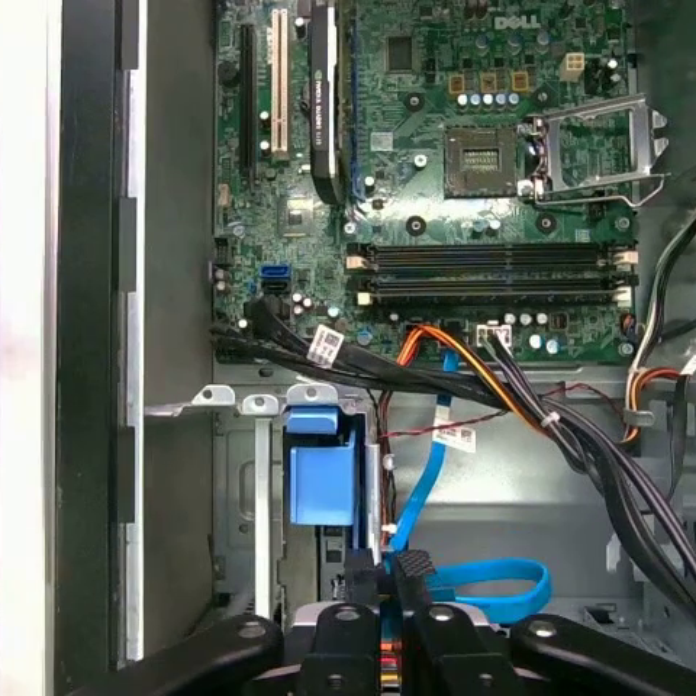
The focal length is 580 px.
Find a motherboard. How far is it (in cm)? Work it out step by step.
Pixel: (400, 192)
Edge pixels: (216, 181), (630, 181)
Size in pixels = 630 - 216 = 414 px
Real size ~ 23.3 cm
Distance = focal length * real size / size in pixels = 580 * 23.3 / 414 = 32.6 cm
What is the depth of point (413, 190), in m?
0.337
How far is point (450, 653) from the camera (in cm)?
9.9
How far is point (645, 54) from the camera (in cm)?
32.5
